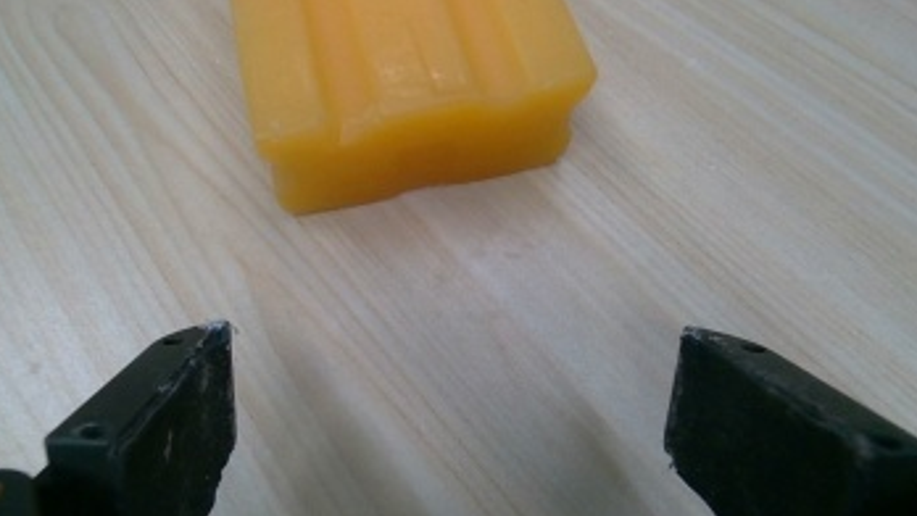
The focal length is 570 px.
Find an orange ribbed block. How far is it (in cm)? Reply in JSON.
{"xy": [417, 90], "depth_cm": 11.5}
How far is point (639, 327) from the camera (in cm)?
12.7
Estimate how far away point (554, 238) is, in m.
0.135
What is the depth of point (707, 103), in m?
0.147
